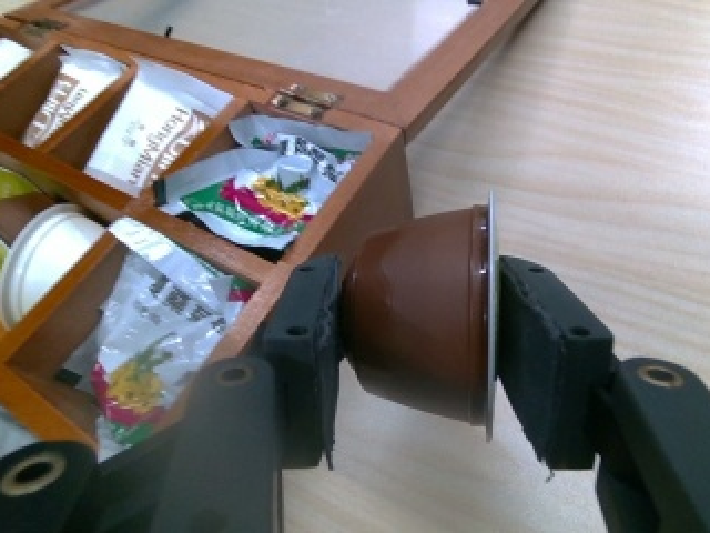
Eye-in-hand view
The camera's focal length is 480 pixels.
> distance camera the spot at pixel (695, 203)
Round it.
18 centimeters
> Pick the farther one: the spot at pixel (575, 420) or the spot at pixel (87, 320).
The spot at pixel (87, 320)
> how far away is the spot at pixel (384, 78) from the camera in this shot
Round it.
25 centimeters
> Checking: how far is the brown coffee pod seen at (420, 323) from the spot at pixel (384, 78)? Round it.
20 centimeters
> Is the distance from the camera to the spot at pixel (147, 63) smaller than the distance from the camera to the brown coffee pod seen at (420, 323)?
No
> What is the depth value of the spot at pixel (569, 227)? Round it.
19 centimeters
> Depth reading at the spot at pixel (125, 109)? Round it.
20 centimeters
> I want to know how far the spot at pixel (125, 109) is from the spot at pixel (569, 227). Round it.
19 centimeters
